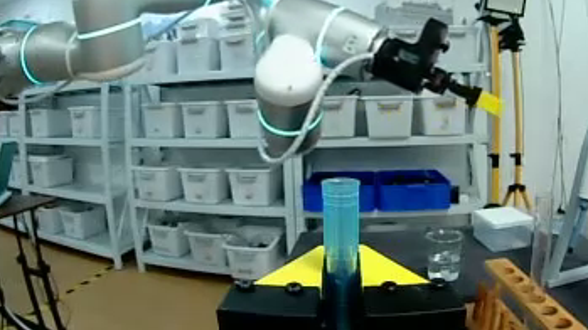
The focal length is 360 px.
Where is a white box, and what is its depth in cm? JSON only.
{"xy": [388, 113], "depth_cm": 195.1}
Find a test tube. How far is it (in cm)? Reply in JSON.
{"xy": [339, 287], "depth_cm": 10.0}
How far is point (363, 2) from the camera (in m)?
2.588
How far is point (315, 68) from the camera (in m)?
0.483
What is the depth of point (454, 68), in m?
2.018
